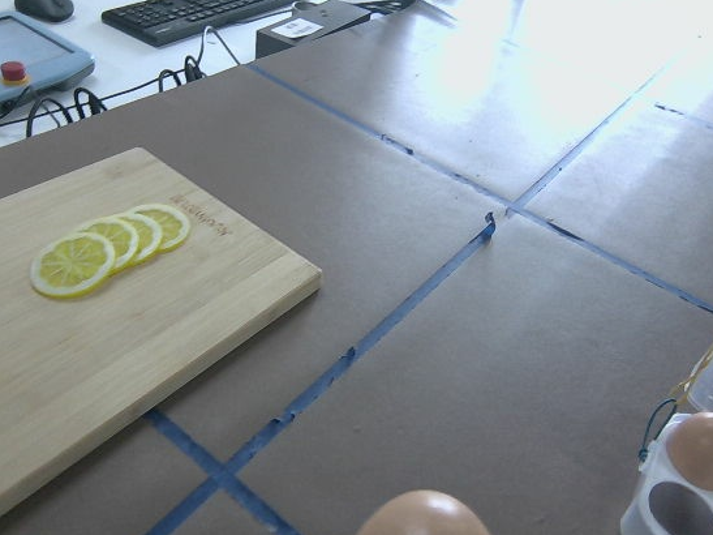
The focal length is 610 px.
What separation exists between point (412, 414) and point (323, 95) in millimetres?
471

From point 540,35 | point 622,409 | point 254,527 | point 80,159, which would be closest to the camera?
point 254,527

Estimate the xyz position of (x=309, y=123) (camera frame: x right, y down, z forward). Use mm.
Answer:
(-54, -166, 700)

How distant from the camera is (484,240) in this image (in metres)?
0.575

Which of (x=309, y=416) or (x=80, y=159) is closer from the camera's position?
(x=309, y=416)

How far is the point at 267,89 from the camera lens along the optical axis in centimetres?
75.0

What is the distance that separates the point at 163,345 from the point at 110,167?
22.3cm

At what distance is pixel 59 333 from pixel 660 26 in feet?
3.940

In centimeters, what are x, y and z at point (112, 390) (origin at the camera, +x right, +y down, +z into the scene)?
(-15.1, 7.7, 38.3)

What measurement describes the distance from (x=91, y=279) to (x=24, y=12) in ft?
2.791

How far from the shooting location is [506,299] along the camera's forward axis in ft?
1.696

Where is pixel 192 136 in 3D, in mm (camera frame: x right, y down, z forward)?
(-174, -139, 649)

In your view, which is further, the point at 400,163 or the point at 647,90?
the point at 647,90

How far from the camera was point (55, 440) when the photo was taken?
35.3 centimetres

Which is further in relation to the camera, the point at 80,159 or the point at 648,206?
the point at 648,206

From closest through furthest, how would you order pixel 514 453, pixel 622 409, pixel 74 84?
pixel 514 453 < pixel 622 409 < pixel 74 84

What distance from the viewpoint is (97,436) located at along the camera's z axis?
14.34 inches

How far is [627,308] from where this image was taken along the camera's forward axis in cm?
52.6

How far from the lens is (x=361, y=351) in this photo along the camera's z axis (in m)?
0.454

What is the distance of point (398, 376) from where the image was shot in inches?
17.31

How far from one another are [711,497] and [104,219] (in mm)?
466

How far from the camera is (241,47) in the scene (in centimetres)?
104.4

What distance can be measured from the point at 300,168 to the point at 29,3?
74.2 cm
